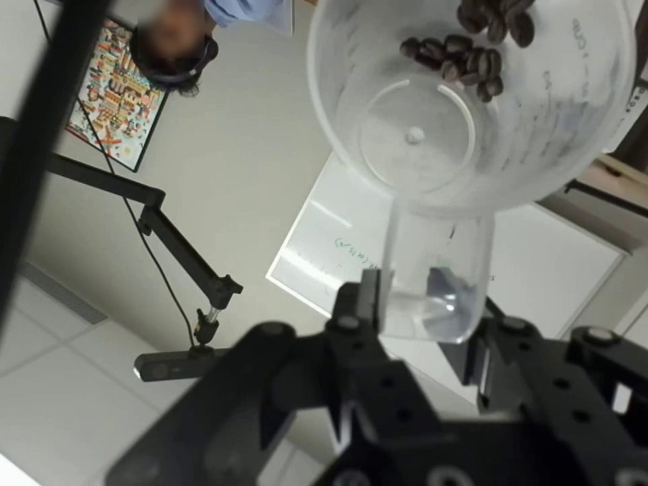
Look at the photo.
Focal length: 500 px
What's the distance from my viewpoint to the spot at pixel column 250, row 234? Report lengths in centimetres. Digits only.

242

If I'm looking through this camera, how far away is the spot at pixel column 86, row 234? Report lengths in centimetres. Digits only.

269

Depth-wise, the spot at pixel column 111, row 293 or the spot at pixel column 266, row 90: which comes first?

spot at pixel column 266, row 90

